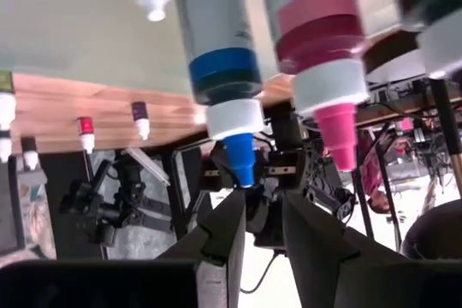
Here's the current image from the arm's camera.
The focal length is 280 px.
- Find the gripper-frame vertical offset from the pointing axis to the blue-capped bottle @ <222, 77>.
- up by 4.6cm
- Please give the horizontal and the vertical move that line up the jaws with the pink-capped bottle @ <326, 63>.
- right by 1.9cm, up by 5.3cm
- Please estimate how far the blue-capped bottle @ <222, 77> lies ahead of the gripper tips along its pointing axis.
- 3.0cm
- In which lateral direction, left or right, does the blue-capped bottle @ <222, 77> sit relative to the gripper?
- left
- How far ahead of your fingertips is the pink-capped bottle @ <326, 63>, counting only the way the gripper faces?
- 0.6cm
